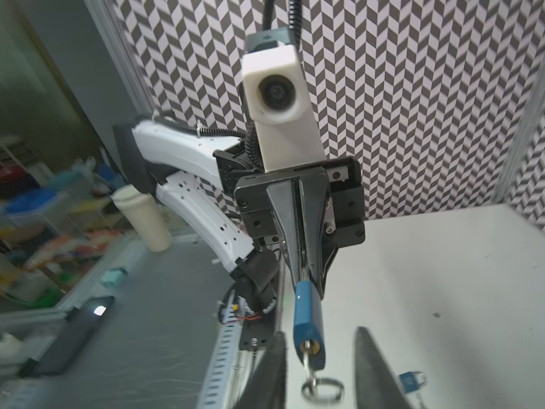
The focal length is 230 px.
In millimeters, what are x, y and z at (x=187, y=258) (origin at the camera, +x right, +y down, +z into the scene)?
(-244, 157, 726)

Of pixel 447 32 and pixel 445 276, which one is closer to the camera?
pixel 445 276

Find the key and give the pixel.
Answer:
[307, 363]

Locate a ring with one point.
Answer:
(322, 389)

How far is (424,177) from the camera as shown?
2.180ft

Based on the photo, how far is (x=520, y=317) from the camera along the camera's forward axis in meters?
0.348

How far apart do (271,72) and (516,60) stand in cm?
76.2

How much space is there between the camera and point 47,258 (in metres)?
1.863

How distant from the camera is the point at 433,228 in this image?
588mm

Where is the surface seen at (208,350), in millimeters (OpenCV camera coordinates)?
(-124, 278, 473)

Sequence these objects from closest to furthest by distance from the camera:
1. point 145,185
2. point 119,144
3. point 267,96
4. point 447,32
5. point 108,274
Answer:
point 267,96, point 119,144, point 145,185, point 447,32, point 108,274

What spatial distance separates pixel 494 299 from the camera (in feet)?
1.270

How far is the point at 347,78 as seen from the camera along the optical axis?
56.8 cm

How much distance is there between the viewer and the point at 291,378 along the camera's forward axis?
386mm

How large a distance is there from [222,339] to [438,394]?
402 mm

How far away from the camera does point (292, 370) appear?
397 mm

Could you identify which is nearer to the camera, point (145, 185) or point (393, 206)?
point (145, 185)

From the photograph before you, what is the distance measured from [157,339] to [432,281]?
0.620m

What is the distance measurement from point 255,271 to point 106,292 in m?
0.485
